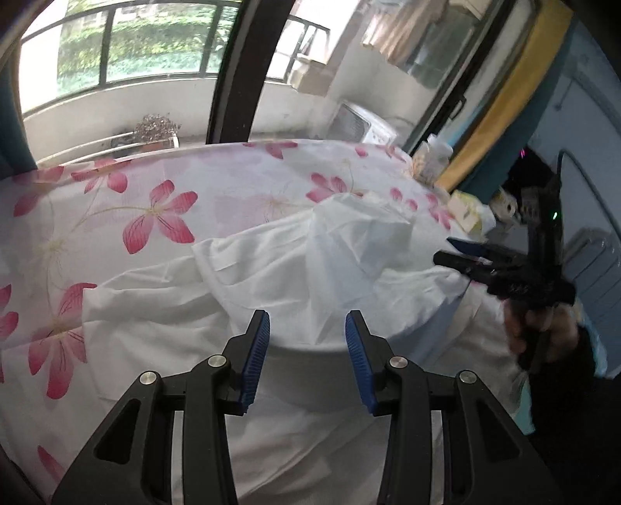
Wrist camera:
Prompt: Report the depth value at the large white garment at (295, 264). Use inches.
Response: 6.5 in

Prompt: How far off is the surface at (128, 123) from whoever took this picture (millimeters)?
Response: 1075 mm

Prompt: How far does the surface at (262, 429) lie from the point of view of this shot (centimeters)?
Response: 12.4 cm

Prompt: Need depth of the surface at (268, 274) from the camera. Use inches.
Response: 6.2 in

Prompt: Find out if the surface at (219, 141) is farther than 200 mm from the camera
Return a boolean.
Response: true

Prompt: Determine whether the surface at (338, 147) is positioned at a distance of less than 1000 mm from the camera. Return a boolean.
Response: true

